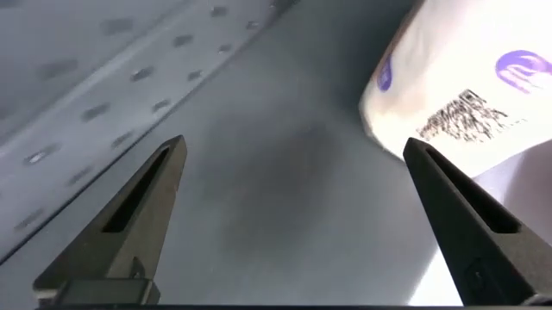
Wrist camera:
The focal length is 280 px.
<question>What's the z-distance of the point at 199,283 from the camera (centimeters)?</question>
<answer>approximately 12.9 centimeters</answer>
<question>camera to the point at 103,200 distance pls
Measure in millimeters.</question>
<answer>approximately 144 millimeters</answer>
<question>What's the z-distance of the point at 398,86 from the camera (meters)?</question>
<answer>approximately 0.135 meters</answer>
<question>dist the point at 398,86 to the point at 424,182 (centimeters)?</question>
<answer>approximately 5.0 centimeters</answer>
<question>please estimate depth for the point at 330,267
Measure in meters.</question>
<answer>approximately 0.134 meters</answer>
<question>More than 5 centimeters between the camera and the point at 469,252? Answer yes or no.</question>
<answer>yes</answer>
